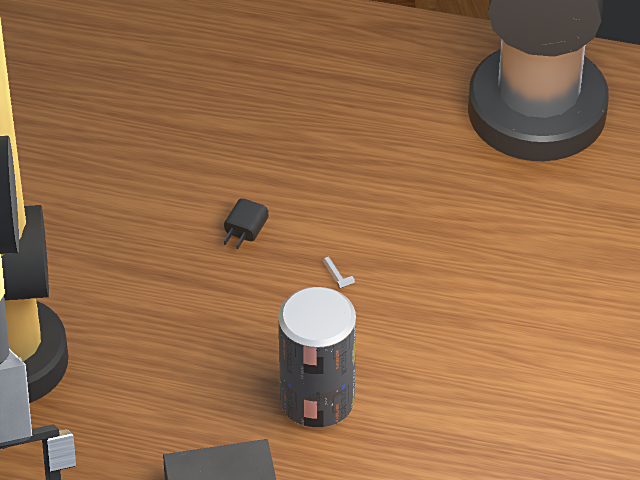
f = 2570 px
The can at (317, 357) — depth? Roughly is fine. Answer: around 2.2m
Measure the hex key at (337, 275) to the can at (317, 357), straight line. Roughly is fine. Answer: around 0.2m
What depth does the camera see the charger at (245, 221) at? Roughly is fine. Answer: around 2.4m
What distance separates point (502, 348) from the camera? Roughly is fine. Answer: around 2.3m
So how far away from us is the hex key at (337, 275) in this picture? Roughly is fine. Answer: around 2.4m
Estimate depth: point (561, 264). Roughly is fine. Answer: around 2.4m
